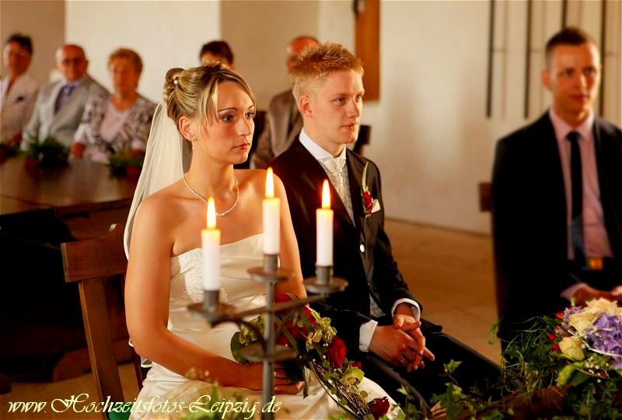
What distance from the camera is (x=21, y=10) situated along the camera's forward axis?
11.1 m

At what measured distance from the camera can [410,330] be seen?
9.12 feet

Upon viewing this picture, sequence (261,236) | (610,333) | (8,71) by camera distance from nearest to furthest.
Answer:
1. (610,333)
2. (261,236)
3. (8,71)

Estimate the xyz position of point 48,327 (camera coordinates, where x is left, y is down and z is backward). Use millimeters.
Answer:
(1394, 621, -4613)

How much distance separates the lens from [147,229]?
230 cm

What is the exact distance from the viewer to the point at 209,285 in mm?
1465

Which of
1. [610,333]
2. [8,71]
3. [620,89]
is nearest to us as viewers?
[610,333]

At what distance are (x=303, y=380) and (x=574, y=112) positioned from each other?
2375 mm

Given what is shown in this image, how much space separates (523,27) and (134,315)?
19.8 feet

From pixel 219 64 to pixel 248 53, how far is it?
20.4 feet

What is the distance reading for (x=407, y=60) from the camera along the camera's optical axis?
8508 mm

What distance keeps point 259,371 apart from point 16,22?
32.9 feet

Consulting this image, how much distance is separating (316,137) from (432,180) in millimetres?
5668

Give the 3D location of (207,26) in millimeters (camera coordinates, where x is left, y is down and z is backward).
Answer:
(997, -1779, -8406)

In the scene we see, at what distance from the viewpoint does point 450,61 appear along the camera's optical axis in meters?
8.12

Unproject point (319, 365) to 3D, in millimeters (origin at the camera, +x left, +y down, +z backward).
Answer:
(-22, 384, -2141)

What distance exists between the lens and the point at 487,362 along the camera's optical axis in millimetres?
2734

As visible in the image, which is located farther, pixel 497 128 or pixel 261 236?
pixel 497 128

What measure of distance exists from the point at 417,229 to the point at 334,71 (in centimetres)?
557

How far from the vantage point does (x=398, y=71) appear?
28.3 feet

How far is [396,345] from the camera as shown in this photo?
271 cm

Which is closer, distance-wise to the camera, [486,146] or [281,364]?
[281,364]

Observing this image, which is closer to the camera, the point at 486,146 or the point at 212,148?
the point at 212,148
